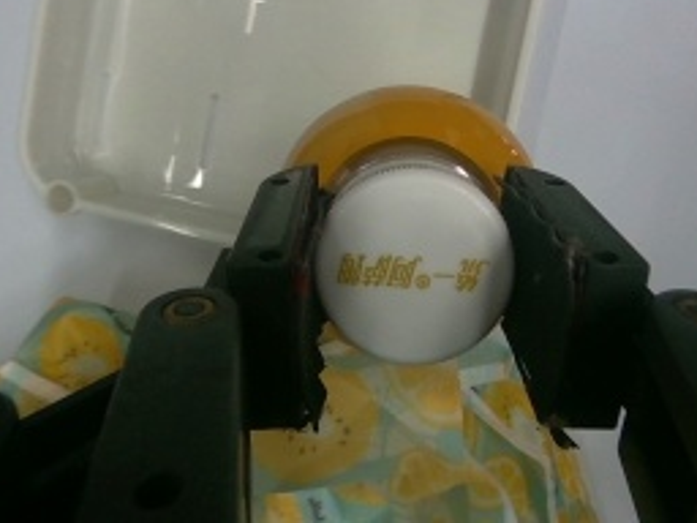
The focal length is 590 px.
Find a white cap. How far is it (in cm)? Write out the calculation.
Location: (415, 251)
Edges: (413, 164), (413, 360)
Span in the image = 360 − 164 = 196 px
Actual span ≈ 3.1 cm
Depth = focal length × actual span / span in the image = 590 × 3.1 / 196 = 9.3 cm
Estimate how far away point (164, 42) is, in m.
0.278
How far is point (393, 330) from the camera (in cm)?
9.4
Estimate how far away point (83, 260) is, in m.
0.298
